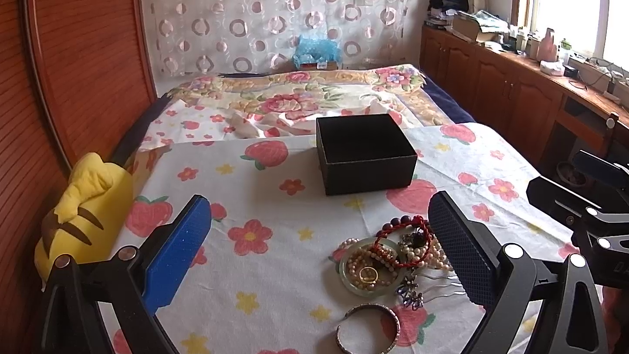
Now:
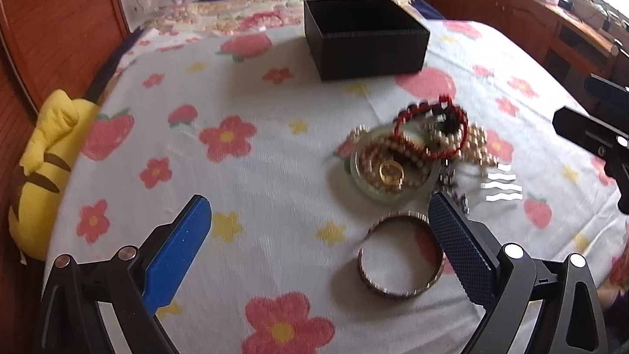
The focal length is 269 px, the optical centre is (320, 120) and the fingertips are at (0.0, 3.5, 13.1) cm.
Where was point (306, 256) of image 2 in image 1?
[301, 326]
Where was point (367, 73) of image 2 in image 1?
[364, 189]
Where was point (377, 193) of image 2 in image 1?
[356, 289]
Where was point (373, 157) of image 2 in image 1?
[357, 262]
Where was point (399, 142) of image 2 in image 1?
[377, 253]
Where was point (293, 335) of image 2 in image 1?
out of view
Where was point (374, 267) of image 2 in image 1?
[347, 338]
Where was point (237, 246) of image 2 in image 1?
[254, 316]
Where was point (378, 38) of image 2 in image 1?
[375, 165]
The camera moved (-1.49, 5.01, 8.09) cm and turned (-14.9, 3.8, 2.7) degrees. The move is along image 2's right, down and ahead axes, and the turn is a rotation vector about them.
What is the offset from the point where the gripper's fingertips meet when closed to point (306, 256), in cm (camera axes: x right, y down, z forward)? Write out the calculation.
In image 1: (301, 326)
Lens distortion: too large to triangulate
Depth ≈ 15.9 cm
Right of the camera ≈ -0.9 cm
Down from the camera ≈ 8.9 cm
From the fingertips = (right, down, depth) - fingertips = (-0.9, 8.9, 15.9) - (0.0, 3.5, 13.1) = (-0.9, 5.4, 2.8) cm
Would closing now pinch that exact spot? no
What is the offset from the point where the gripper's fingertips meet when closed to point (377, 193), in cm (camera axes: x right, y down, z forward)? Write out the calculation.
In image 1: (356, 289)
Lens distortion: too large to triangulate
Depth ≈ 18.3 cm
Right of the camera ≈ 4.1 cm
Down from the camera ≈ 5.2 cm
From the fingertips = (right, down, depth) - fingertips = (4.1, 5.2, 18.3) - (0.0, 3.5, 13.1) = (4.1, 1.7, 5.2) cm
Would closing now pinch that exact spot? no
